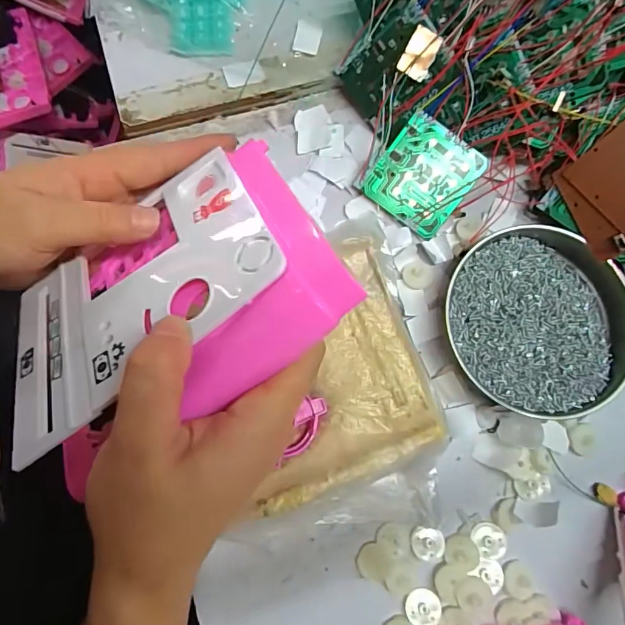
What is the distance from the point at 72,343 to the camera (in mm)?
206

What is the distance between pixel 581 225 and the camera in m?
0.327

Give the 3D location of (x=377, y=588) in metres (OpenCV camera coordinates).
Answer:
(0.044, 0.188, 0.302)

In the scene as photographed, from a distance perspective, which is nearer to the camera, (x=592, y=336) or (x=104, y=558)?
(x=104, y=558)

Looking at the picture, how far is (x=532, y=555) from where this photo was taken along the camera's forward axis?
0.312 meters

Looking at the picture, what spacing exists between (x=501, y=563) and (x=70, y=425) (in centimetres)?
29.0

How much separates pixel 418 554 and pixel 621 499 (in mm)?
150

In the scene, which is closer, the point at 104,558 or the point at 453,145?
the point at 104,558

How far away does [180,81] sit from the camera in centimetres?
34.9

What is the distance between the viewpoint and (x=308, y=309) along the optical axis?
0.174 m

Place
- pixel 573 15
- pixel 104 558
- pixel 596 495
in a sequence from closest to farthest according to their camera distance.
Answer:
pixel 104 558, pixel 573 15, pixel 596 495

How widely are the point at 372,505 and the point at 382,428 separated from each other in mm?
59

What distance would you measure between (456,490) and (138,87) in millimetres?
389

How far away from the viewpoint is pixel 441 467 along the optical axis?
12.31 inches

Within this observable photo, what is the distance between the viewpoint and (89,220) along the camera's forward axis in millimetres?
211

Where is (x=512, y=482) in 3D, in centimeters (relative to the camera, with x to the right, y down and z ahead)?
(14.2, 12.1, 31.7)

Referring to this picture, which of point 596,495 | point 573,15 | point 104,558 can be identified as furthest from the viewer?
point 596,495

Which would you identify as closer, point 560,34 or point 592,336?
point 560,34

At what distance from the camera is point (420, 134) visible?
334mm

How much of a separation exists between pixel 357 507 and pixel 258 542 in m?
0.071

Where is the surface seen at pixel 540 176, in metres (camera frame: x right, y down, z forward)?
(0.176, -0.105, 0.346)

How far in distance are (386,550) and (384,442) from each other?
7.9cm

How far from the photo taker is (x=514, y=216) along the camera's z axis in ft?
1.160
